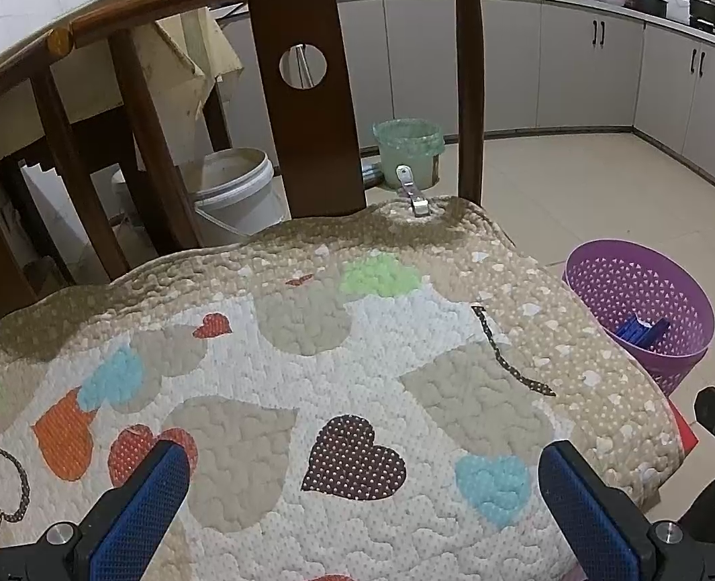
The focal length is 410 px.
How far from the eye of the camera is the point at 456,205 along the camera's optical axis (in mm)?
518

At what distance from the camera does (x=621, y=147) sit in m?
1.789

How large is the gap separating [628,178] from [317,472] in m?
1.870

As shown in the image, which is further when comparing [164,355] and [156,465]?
[164,355]

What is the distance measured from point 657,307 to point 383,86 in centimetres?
142.7

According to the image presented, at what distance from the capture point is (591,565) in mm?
67

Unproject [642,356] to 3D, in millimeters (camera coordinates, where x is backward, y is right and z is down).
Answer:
(-331, 279, 59)

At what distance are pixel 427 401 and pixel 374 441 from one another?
0.055 meters

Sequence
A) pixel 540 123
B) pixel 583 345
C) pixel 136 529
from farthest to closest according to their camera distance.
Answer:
pixel 540 123
pixel 583 345
pixel 136 529

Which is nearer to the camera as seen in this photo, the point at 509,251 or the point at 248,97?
the point at 509,251

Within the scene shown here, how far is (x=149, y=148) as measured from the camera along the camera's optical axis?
0.388m

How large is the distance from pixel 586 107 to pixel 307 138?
80.30 inches

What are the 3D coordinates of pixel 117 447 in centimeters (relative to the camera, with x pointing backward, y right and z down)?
(-30.3, -21.5, 13.4)

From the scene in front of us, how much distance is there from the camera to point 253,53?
134.9 centimetres

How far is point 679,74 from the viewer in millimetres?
1425

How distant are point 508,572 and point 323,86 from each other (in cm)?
47.6

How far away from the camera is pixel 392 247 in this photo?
0.493 meters

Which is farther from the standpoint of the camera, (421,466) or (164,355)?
(164,355)

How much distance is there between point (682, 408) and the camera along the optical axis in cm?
68.8

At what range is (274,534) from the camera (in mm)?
243

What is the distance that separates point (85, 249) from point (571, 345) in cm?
181.0

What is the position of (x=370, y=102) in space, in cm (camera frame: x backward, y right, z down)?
(-159.7, 5.0, -78.2)

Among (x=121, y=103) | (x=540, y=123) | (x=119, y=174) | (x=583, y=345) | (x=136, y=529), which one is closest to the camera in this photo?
(x=136, y=529)
